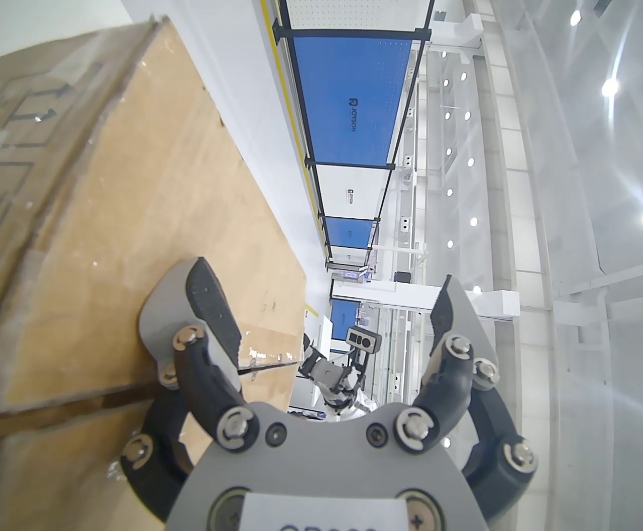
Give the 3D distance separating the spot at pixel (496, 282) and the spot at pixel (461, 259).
Roughly 103.9 centimetres.

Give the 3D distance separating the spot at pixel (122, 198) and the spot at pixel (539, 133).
Roughly 735.7 centimetres.

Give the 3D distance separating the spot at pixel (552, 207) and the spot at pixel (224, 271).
Roughly 681.3 centimetres.

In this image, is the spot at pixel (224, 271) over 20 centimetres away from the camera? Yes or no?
no

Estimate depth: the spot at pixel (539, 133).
492.2 centimetres.

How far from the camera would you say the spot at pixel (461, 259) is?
Approximately 649.0 centimetres.

